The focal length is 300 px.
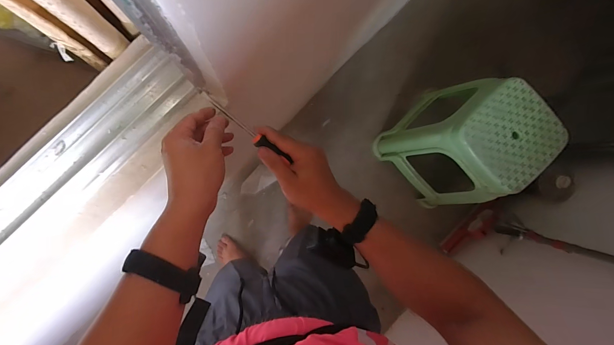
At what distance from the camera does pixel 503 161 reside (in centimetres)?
85.8

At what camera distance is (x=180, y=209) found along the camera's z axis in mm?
300

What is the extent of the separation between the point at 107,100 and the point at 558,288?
4.300 ft

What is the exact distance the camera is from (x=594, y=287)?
2.851 ft

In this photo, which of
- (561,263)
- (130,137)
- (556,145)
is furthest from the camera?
(561,263)

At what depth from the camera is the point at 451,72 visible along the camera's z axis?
1462mm

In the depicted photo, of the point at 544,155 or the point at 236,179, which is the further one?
the point at 236,179

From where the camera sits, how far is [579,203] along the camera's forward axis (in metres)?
1.031

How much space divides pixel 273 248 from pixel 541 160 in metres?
0.983

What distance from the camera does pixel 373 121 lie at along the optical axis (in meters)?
1.320

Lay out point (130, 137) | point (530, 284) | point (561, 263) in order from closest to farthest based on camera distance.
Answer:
1. point (130, 137)
2. point (561, 263)
3. point (530, 284)

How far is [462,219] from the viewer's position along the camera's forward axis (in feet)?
4.038

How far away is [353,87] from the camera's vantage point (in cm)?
133.0

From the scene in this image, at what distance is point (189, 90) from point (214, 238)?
0.981 m

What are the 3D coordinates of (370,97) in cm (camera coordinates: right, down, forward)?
(27.3, -32.9, 131.3)

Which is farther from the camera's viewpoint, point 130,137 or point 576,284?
point 576,284

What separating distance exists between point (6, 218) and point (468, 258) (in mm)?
1393

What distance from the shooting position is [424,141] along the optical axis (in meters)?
1.016

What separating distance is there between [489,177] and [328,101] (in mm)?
722

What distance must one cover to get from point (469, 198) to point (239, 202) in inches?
34.60

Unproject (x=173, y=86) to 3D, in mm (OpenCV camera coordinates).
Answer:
(-180, -116, 395)

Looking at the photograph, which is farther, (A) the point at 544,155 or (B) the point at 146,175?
(A) the point at 544,155

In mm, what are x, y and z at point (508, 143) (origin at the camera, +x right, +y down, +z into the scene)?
(565, -80, 856)
